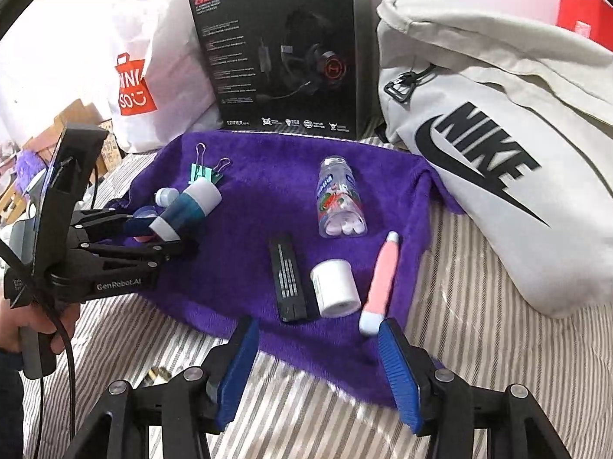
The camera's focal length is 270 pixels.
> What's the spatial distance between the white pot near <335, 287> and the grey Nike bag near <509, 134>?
0.165m.
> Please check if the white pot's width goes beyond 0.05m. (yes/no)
No.
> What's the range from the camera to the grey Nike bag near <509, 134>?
0.137m.
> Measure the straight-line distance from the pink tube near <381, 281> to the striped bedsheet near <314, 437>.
0.117m.
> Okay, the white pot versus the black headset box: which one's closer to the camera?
The white pot.
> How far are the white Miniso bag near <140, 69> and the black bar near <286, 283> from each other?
0.331m.
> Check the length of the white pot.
0.040m.
